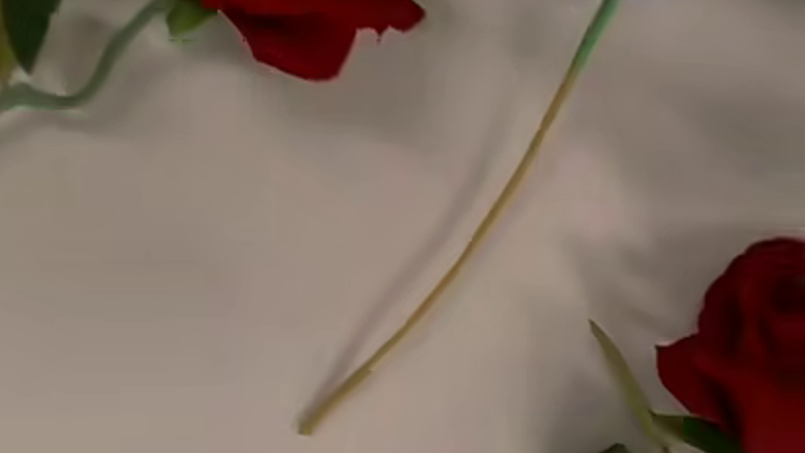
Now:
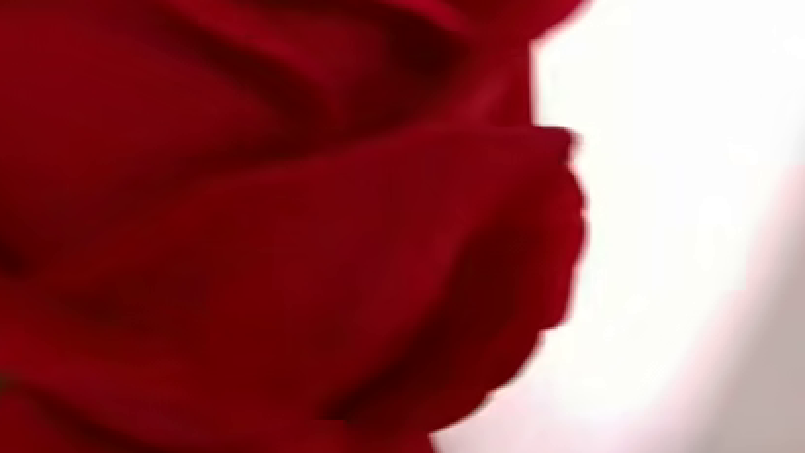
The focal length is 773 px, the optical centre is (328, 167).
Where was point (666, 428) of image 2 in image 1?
out of view
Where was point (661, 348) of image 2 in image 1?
out of view
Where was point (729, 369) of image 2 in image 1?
out of view
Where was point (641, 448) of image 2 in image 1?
out of view
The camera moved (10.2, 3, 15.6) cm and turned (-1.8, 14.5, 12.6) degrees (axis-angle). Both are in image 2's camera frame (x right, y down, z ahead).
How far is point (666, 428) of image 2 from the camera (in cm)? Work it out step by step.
Match in image 1: out of view, so can't triangulate
Estimated depth ≈ 13.6 cm
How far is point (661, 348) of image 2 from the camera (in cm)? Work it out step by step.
Match in image 1: out of view, so can't triangulate
Estimated depth ≈ 13.2 cm
